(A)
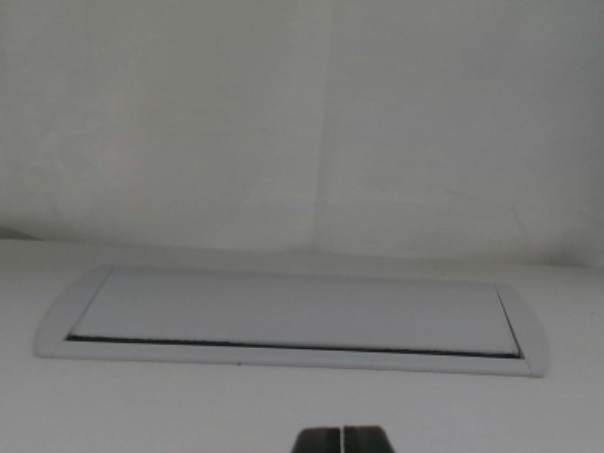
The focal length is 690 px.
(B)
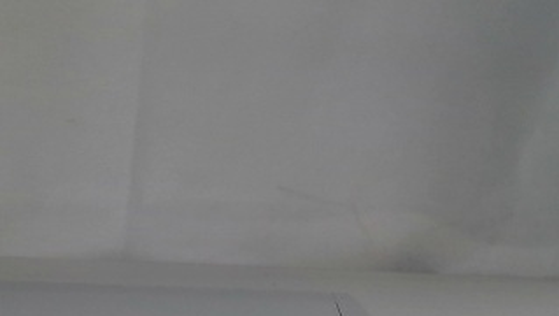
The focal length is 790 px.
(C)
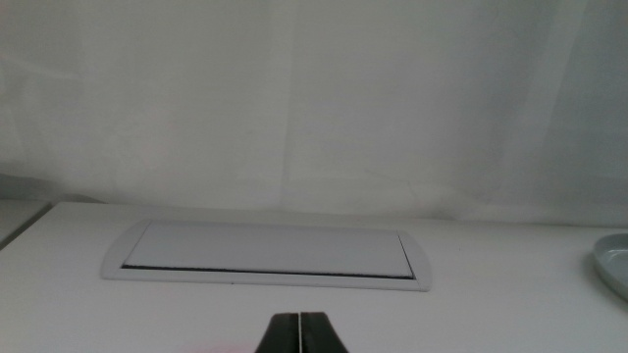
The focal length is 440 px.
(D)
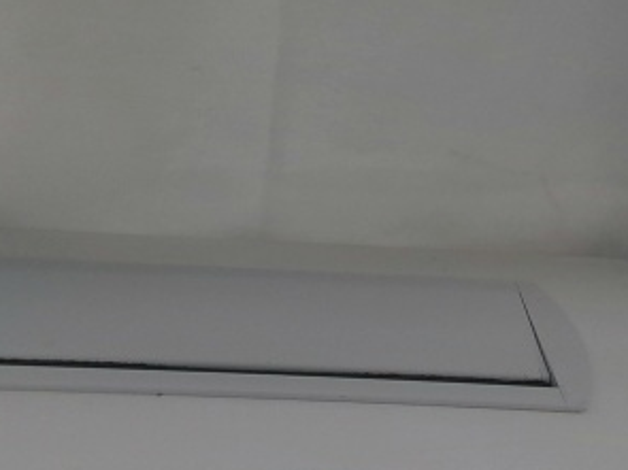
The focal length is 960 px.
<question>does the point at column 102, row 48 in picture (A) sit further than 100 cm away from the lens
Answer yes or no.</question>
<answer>no</answer>
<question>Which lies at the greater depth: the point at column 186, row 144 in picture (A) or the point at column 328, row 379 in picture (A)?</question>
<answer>the point at column 186, row 144 in picture (A)</answer>
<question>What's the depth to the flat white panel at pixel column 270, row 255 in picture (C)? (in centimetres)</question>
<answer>~47.8 cm</answer>
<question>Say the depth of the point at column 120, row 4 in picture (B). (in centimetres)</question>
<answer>~49.9 cm</answer>
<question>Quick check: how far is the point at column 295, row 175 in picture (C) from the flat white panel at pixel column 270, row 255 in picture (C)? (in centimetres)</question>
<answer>~12.4 cm</answer>
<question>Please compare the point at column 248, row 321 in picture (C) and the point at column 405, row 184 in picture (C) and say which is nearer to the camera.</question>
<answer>the point at column 248, row 321 in picture (C)</answer>
